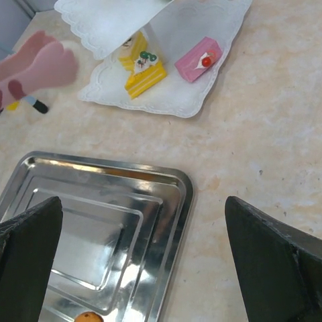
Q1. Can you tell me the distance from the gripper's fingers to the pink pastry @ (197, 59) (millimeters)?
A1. 338 millimeters

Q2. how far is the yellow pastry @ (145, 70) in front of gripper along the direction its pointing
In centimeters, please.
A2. 33.3 centimeters

